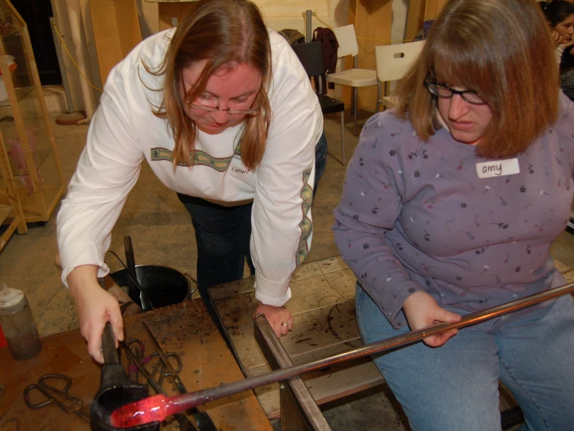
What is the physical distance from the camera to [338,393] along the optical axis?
139 cm

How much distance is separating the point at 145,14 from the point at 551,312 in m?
4.88

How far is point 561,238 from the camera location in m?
3.19

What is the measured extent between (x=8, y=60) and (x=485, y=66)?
9.81 ft

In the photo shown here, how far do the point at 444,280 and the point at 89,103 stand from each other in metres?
4.75

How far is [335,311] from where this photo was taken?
1.70 meters

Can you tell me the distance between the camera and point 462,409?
3.73ft

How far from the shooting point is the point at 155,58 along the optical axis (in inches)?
46.7

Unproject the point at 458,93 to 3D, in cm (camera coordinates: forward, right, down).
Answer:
(112, 38, -27)

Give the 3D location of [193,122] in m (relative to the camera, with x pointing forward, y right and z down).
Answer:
(1.23, -0.23, -0.23)

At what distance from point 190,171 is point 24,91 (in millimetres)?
2582

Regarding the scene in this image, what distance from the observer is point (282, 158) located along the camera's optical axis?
49.5 inches

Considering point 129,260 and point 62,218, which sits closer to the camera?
point 62,218

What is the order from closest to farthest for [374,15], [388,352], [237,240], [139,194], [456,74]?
1. [456,74]
2. [388,352]
3. [237,240]
4. [139,194]
5. [374,15]

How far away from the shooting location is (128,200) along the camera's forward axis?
3.70 meters

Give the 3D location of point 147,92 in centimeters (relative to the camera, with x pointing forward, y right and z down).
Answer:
(119, -34, -30)

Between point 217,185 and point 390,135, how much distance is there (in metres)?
0.51

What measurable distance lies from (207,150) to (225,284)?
2.01ft

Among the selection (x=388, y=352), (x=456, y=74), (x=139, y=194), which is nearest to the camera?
(x=456, y=74)

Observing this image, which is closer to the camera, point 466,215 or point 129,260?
point 466,215

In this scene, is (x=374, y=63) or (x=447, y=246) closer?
(x=447, y=246)

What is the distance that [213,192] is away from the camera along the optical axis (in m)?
1.47

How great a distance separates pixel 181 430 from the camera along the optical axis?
3.88 ft
